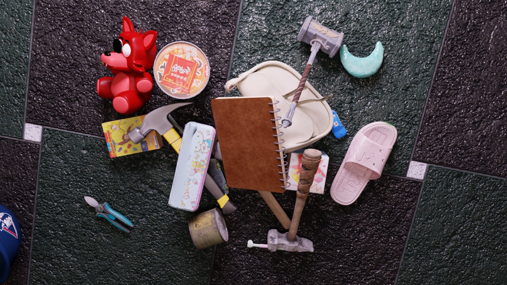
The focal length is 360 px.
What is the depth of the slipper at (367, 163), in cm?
90.5
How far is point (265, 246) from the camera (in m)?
0.966
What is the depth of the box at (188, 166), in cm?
86.6
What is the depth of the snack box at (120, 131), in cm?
91.8
